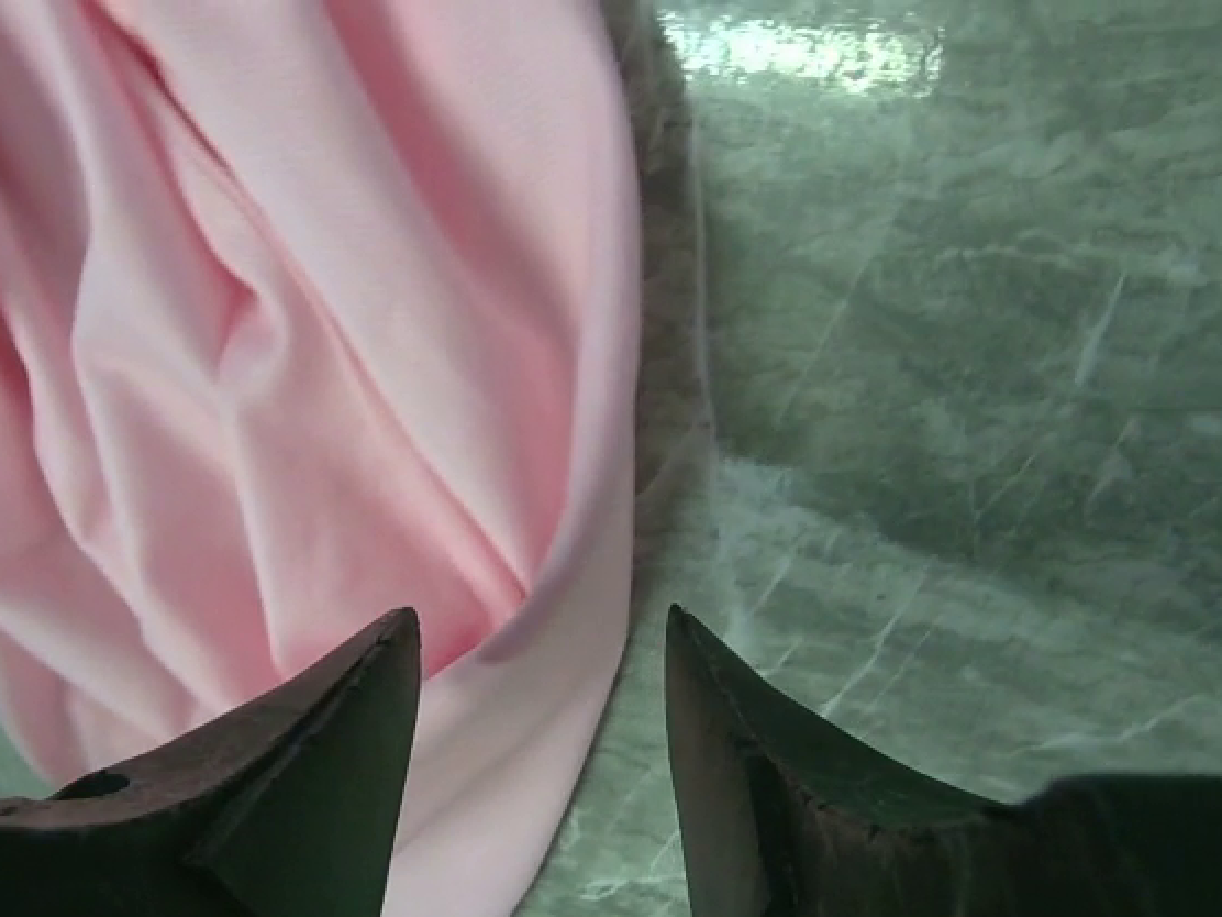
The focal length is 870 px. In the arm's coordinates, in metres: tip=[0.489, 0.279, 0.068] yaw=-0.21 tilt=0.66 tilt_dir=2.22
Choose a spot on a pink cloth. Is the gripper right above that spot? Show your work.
Pink cloth: at (247, 308)
Going straight down, the gripper lands at: (659, 523)
Error right in the picture ≈ -0.088 m
Error up in the picture ≈ 0.042 m
Picture right, in the arm's axes = (cos(yaw), sin(yaw)) = (cos(-0.21), sin(-0.21)) = (0.978, -0.208)
Picture up, in the arm's axes = (-sin(yaw), cos(yaw)) = (0.208, 0.978)
Move = error right · picture right + error up · picture up = -0.088 · (0.978, -0.208) + 0.042 · (0.208, 0.978) = (-0.077, 0.059) m
Target = tip + move = (0.489, 0.279) + (-0.077, 0.059) = (0.412, 0.338) m
Distance to move = √((-0.077)² + 0.059²) = 0.097 m
Lined up (within 0.02 m)? 0.097 ≥ 0.02, so no
